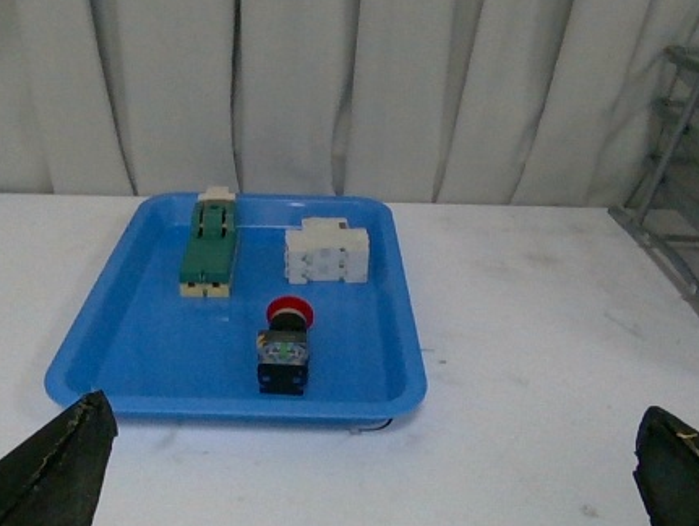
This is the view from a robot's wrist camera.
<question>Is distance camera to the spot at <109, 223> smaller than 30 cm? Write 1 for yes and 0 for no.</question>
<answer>0</answer>
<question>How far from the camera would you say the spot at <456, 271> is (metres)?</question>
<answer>About 0.64 m from the camera.</answer>
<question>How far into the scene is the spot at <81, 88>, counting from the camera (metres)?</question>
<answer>The depth is 0.67 m.</answer>
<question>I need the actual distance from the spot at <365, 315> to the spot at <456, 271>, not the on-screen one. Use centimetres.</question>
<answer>approx 12 cm</answer>
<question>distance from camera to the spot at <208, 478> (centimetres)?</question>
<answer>I'd say 41 cm.</answer>
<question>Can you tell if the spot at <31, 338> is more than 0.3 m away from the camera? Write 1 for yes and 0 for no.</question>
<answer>1</answer>
